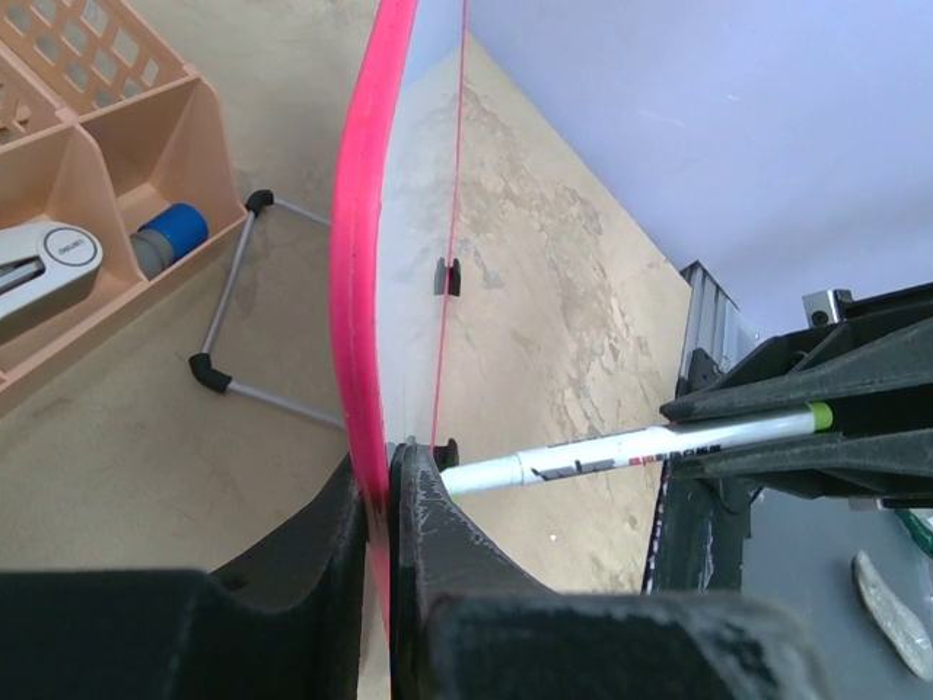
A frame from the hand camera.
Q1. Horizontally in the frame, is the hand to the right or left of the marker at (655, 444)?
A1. left

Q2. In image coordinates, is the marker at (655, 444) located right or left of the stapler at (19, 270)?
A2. right

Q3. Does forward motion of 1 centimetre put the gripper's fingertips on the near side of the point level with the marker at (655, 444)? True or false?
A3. true

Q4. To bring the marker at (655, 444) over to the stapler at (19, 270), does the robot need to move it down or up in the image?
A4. up

